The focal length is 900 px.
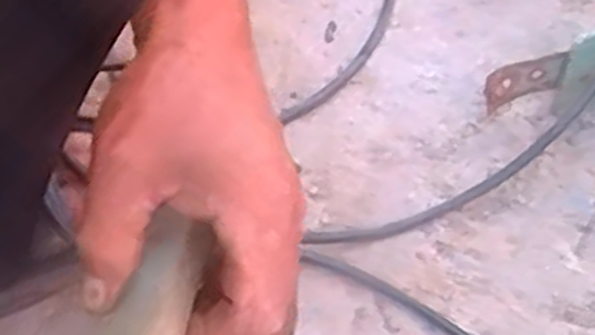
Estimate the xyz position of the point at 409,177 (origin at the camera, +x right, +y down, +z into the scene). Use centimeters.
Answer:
(6.9, 0.7, 55.9)

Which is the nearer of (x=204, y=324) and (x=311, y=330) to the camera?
(x=204, y=324)

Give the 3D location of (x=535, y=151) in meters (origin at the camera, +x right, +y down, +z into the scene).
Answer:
(0.145, -0.009, 0.555)

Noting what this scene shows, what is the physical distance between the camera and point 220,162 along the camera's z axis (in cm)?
32.7

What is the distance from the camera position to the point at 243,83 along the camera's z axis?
13.77 inches

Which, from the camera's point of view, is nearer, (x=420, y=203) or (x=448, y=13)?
(x=420, y=203)

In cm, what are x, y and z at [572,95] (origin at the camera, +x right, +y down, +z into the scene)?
(17.5, -4.5, 57.9)

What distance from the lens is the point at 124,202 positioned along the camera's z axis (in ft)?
1.071

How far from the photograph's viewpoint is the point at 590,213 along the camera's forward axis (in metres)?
0.543

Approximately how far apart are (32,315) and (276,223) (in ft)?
0.785

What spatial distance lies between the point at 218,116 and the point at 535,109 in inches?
12.00

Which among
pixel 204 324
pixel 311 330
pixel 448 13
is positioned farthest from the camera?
pixel 448 13

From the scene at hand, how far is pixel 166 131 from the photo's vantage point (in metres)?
0.327

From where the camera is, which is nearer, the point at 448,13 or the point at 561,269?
the point at 561,269

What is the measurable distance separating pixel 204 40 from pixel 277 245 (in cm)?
8.6

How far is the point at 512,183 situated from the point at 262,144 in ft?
0.851

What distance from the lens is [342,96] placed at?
0.591 m

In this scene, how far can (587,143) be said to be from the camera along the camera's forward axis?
0.573m

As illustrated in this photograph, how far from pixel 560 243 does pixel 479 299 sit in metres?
0.062

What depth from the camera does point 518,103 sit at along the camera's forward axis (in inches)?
22.93

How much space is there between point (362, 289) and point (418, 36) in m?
0.194

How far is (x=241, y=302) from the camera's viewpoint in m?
0.316

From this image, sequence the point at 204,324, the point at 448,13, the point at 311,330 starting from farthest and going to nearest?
the point at 448,13, the point at 311,330, the point at 204,324
